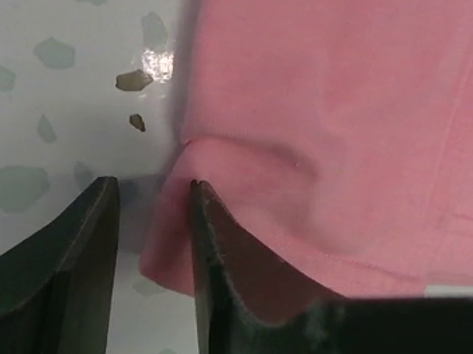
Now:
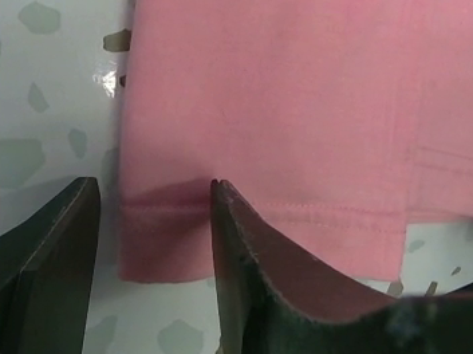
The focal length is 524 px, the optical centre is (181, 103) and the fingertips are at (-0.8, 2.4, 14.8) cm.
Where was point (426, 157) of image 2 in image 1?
[460, 225]
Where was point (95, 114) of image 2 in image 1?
[102, 149]
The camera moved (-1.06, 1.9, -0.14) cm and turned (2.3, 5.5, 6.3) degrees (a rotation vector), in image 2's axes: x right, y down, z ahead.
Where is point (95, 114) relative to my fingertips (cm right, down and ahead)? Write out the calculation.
In image 1: (102, 149)
Lens distortion: small
Without the rotation = (102, 149) rotated by (-2.3, -5.5, -6.3) degrees = (56, 183)
Parallax in y = 183 - 114 = 69 px
Pixels from centre = 183 - 103 = 80 px
Depth = (focal length * move down - pixels from centre * move ahead) / parallax = (524 * 1.9 - 80 * (-0.14)) / 69 = (995.6 - (-11.2)) / 69 = 1006.8 / 69 = 14.6 cm
Right of the camera = (x - centre x) * depth / focal length = (95 - 181) * 14.6 / 524 = -2.4 cm
Down from the camera = (y - centre y) * depth / focal length = (114 - 103) * 14.6 / 524 = 0.3 cm
From the fingertips = (right, down, depth) - fingertips = (-2.4, 0.3, 14.6) - (-0.8, 2.4, 14.8) = (-1.6, -2.1, -0.2) cm
Between the fingers? maybe
